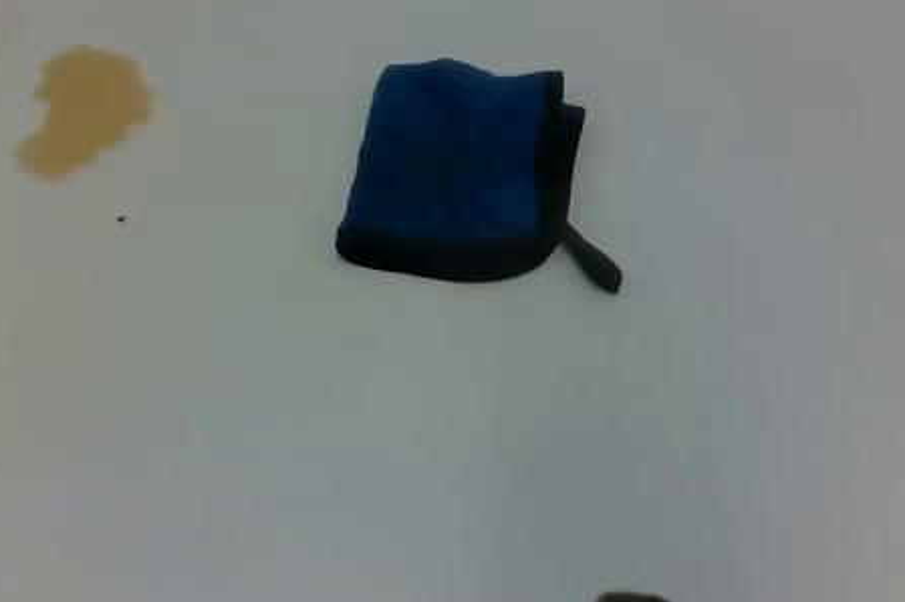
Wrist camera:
If the rag started tipping sideways toward the stain, which side of the rag, left or right as the camera sees it, would need a brace?
a. right
b. left
b
Rotate the picture 90 degrees clockwise. Does the stain end up above or below the rag?
a. below
b. above
b
